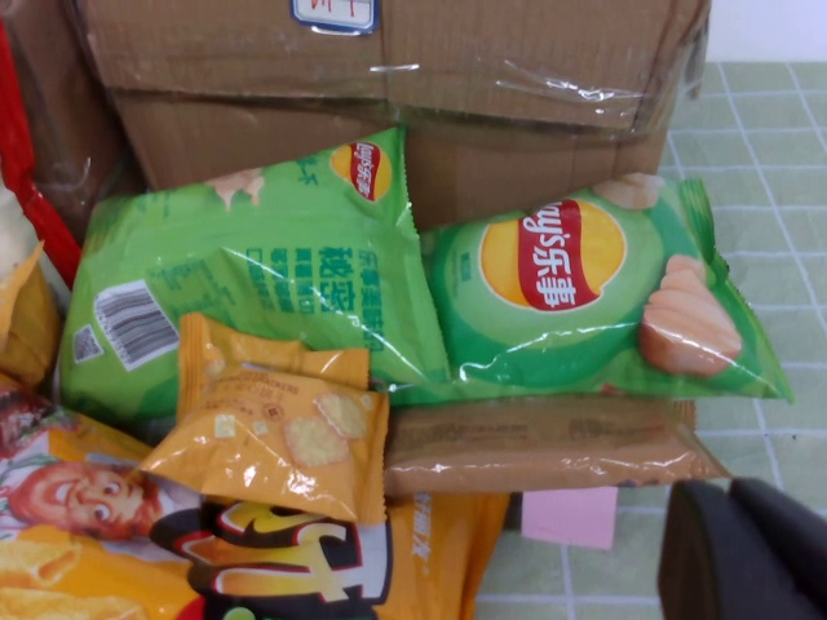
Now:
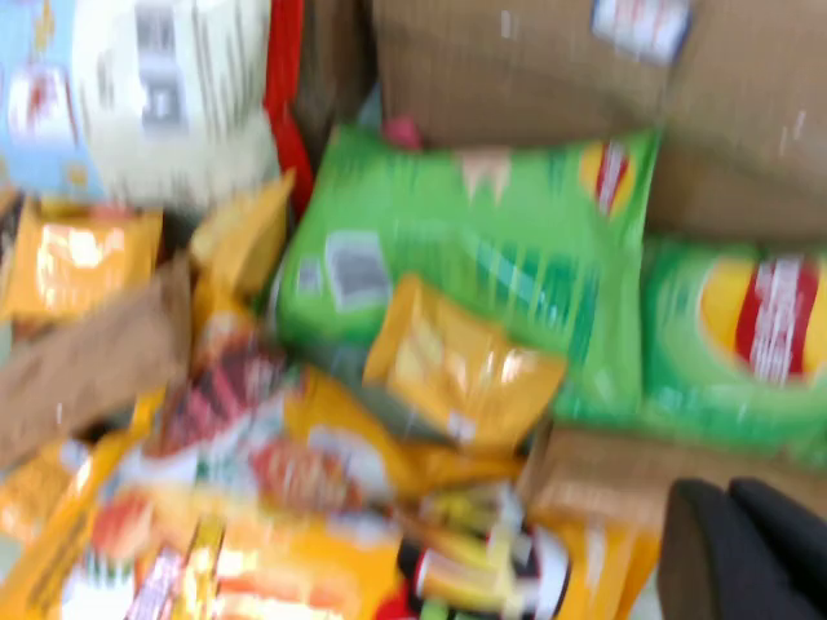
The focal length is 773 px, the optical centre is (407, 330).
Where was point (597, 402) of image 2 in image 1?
[411, 380]
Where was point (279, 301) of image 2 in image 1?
[62, 382]
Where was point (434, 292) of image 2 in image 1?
[224, 326]
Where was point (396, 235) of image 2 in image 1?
[162, 273]
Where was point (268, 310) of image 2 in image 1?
[52, 397]
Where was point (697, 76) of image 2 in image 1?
[409, 55]
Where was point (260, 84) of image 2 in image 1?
out of view
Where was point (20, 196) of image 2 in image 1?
out of view
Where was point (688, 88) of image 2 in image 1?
[406, 70]
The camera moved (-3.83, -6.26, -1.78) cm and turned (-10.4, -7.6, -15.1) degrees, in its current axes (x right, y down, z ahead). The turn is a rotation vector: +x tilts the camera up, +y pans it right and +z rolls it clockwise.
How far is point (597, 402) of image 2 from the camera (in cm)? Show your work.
Match in image 1: (411, 380)
Lens distortion: small
Without the rotation = (411, 380) rotated by (10.4, 7.6, 15.1) degrees = (519, 253)
Parallax in y = 253 − 402 = -149 px
Pixels from centre = 253 − 330 = -77 px
Depth = (focal length × move down − pixels from centre × move ahead) / parallax = (773 × (-6.26) − (-77) × (-1.78)) / (-149) = (-4838.98 − 137.06) / (-149) = -4976.04 / (-149) = 33.4 cm
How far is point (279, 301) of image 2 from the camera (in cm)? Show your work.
Match in image 1: (62, 382)
Lens distortion: small
Without the rotation = (62, 382) rotated by (10.4, 7.6, 15.1) degrees = (191, 168)
Parallax in y = 168 − 301 = -133 px
Pixels from centre = 168 − 330 = -162 px
Depth = (focal length × move down − pixels from centre × move ahead) / parallax = (773 × (-6.26) − (-162) × (-1.78)) / (-133) = (-4838.98 − 288.36) / (-133) = -5127.34 / (-133) = 38.6 cm
